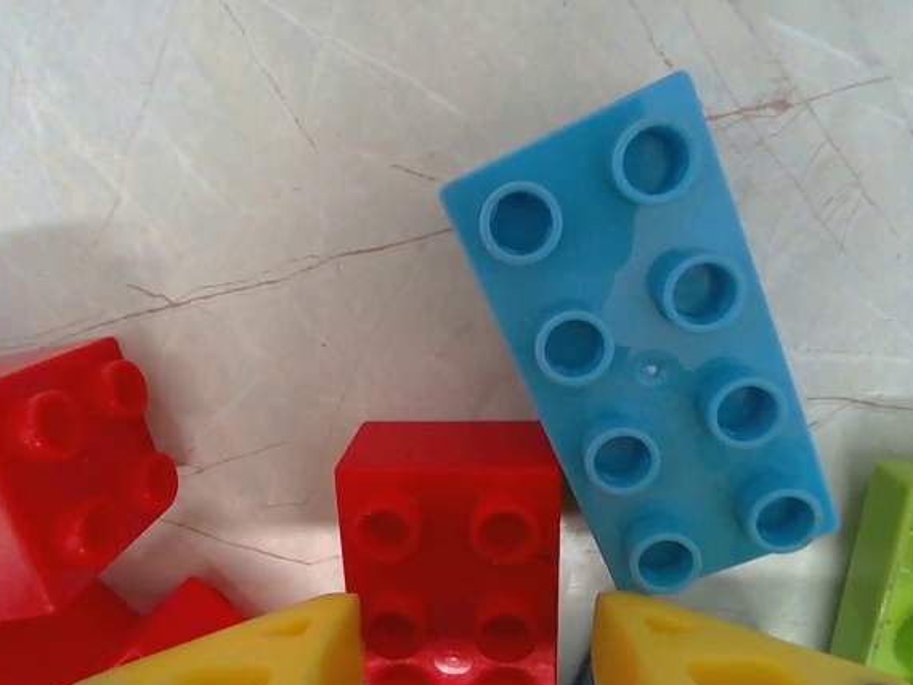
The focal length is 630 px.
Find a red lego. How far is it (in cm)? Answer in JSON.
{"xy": [450, 506], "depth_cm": 8.8}
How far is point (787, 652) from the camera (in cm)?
7.0
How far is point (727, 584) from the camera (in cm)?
11.0
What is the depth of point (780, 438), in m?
0.081
